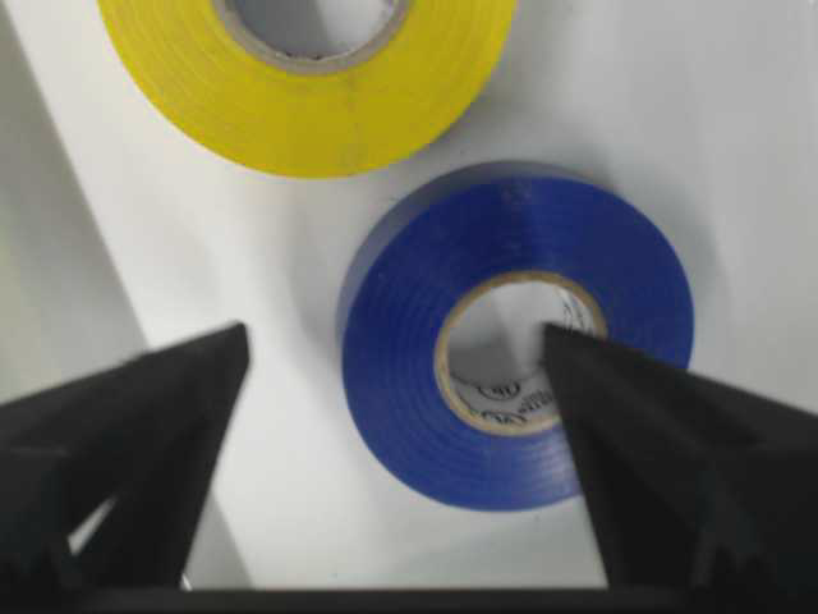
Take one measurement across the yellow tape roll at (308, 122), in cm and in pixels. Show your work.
Real size ~ 6.5 cm
Edge pixels: (141, 89), (481, 89)
Apparent size = 481 - 141 = 340 px
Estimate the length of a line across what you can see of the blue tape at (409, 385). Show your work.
Real size ~ 7.6 cm
Edge pixels: (386, 466), (615, 196)
Apparent size = sqrt((615 - 386)**2 + (466 - 196)**2) = 354 px
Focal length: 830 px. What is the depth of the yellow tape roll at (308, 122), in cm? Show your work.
Distance = focal length * real size / apparent size = 830 * 6.5 / 340 = 15.9 cm
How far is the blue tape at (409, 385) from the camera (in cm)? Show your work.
Distance = focal length * real size / apparent size = 830 * 7.6 / 354 = 17.8 cm
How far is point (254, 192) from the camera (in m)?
0.181
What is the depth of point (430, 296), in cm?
17.2
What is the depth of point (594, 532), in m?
0.129
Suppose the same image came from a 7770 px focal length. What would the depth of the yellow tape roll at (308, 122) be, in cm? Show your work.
Distance = focal length * real size / apparent size = 7770 * 6.5 / 340 = 148.5 cm
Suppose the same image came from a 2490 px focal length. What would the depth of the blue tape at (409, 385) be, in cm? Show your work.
Distance = focal length * real size / apparent size = 2490 * 7.6 / 354 = 53.5 cm
